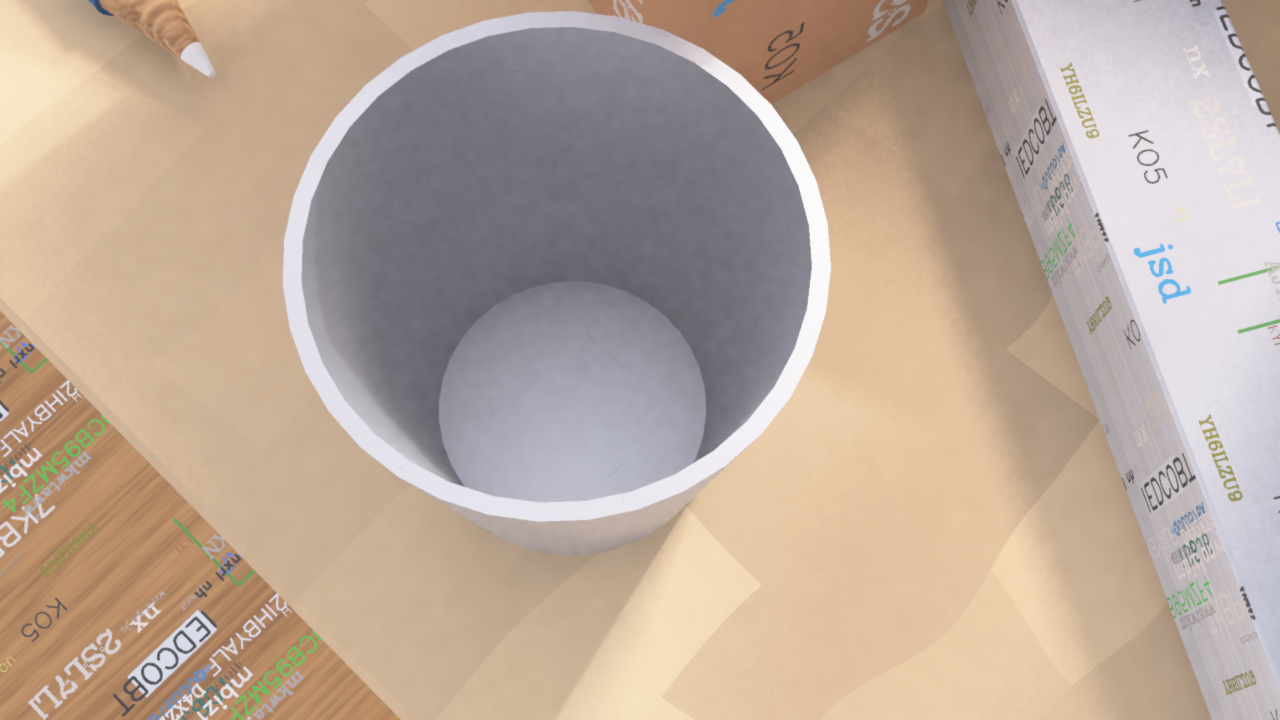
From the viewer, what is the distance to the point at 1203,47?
1.146ft

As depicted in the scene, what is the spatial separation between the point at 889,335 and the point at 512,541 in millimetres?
94

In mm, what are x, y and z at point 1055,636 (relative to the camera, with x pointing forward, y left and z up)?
(352, -85, -56)

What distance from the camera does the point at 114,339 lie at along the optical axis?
37.0cm

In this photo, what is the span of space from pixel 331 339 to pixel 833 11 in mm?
138

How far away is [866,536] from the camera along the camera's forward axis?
35.8 centimetres

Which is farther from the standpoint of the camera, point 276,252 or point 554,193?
point 276,252

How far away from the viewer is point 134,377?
1.206 feet

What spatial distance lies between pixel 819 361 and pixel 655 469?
43mm

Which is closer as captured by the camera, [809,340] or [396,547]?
[809,340]

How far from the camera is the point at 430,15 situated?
39.5cm

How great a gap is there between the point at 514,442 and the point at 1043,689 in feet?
0.391

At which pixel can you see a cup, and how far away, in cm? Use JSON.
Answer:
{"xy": [557, 274], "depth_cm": 36.8}

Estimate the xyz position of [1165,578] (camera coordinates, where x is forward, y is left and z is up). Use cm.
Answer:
(35.1, -10.7, -4.5)

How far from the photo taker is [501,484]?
1.170 ft

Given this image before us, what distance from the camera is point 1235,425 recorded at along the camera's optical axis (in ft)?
1.065

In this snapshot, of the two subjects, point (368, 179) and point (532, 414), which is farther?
point (532, 414)

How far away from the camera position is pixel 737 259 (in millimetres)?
322
